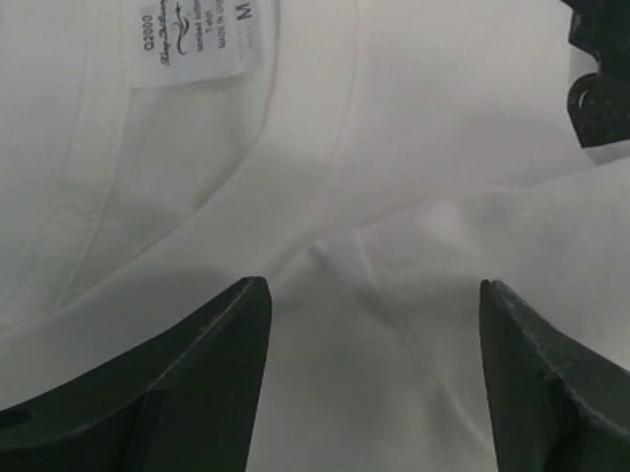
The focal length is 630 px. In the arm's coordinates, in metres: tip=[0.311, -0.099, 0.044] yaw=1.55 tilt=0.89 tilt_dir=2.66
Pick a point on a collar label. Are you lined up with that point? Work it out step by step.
Collar label: pixel (196, 42)
Where the gripper would land if lowered straight down: (320, 268)
Error right in the picture: about -0.033 m
Error up in the picture: about 0.059 m
Picture right, in the arm's axes = (cos(yaw), sin(yaw)) = (cos(1.55), sin(1.55)) = (0.021, 1.000)
Picture up, in the arm's axes = (-sin(yaw), cos(yaw)) = (-1.000, 0.021)
Move = error right * picture right + error up * picture up = -0.033 * (0.021, 1.000) + 0.059 * (-1.000, 0.021) = (-0.060, -0.032) m
New position = tip + move = (0.311, -0.099) + (-0.060, -0.032) = (0.251, -0.131) m
Distance to move = sqrt((-0.060)^2 + (-0.032)^2) = 0.068 m
Lined up (within 0.02 m)? 0.068 >= 0.02, so no
